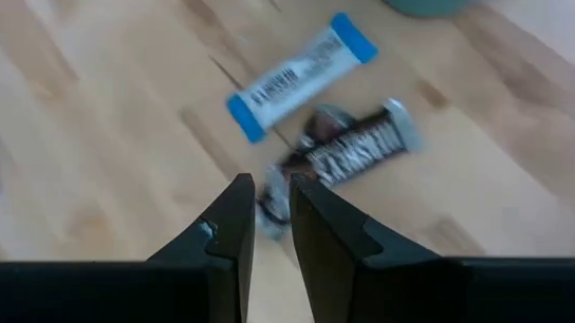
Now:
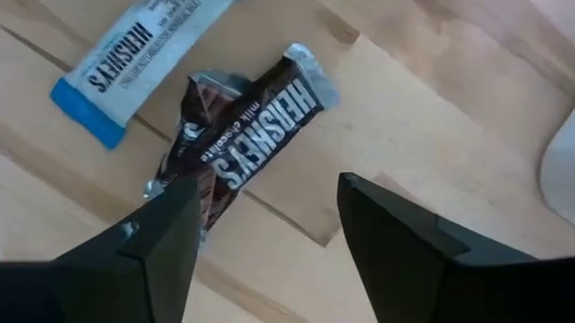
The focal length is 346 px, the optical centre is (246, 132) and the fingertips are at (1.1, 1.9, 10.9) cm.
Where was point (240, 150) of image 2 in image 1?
[336, 162]
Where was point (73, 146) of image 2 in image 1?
[230, 136]
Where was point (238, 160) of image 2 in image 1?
[333, 168]
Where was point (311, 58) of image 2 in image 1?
[404, 112]
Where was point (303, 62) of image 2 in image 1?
[398, 114]
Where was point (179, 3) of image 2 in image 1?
[319, 61]
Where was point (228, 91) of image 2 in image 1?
[337, 122]
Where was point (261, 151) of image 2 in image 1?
[351, 166]
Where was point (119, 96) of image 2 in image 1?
[268, 111]
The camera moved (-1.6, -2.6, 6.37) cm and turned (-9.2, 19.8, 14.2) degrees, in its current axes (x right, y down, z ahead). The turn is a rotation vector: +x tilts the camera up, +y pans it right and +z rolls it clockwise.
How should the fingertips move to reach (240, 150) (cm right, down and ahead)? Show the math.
Same point in image 1: (336, 162)
Lens distortion: small
Without the rotation = (336, 162) rotated by (9.2, -19.8, -14.2) degrees = (213, 99)
Disparity in y = 99 - 150 = -51 px
Pixels from centre = 99 - 132 = -33 px
Depth = (focal length · move down - pixels from centre · move ahead) / disparity = (346 · (-2.6) - (-33) · 6.37) / (-51) = (-899.6 - (-210.21)) / (-51) = -689.39 / (-51) = 13.5 cm
Right of the camera = (x - centre x) · depth / focal length = (240 - 246) · 13.5 / 346 = -0.2 cm
Down from the camera = (y - centre y) · depth / focal length = (150 - 132) · 13.5 / 346 = 0.7 cm
From the fingertips = (right, down, depth) - fingertips = (-0.2, 0.7, 13.5) - (1.1, 1.9, 10.9) = (-1.3, -1.2, 2.6) cm
If I closed now, would that point be between the fingertips? no
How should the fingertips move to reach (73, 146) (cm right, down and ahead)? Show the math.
Same point in image 1: (230, 136)
Lens distortion: small
Without the rotation = (230, 136) rotated by (9.2, -19.8, -14.2) degrees = (98, 98)
Disparity in y = 98 - 146 = -48 px
Pixels from centre = 98 - 132 = -34 px
Depth = (focal length · move down - pixels from centre · move ahead) / disparity = (346 · (-2.6) - (-34) · 6.37) / (-48) = (-899.6 - (-216.58)) / (-48) = -683.02 / (-48) = 14.2 cm
Right of the camera = (x - centre x) · depth / focal length = (73 - 246) · 14.2 / 346 = -7.1 cm
Down from the camera = (y - centre y) · depth / focal length = (146 - 132) · 14.2 / 346 = 0.6 cm
From the fingertips = (right, down, depth) - fingertips = (-7.1, 0.6, 14.2) - (1.1, 1.9, 10.9) = (-8.2, -1.3, 3.3) cm
If I closed now, would that point be between the fingertips? no
